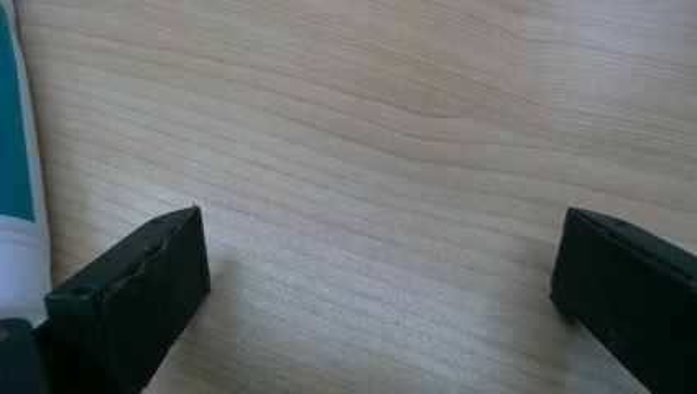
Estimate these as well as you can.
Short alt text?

Open gripper over a wood-grain surface, tube at left.

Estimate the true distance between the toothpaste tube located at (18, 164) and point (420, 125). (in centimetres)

12 centimetres

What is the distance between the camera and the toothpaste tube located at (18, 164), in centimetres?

10 centimetres

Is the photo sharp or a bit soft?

A bit soft and grainy.

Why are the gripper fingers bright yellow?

They're black, not yellow.

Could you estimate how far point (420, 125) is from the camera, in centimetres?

12 centimetres

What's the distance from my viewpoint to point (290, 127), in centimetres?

12 centimetres

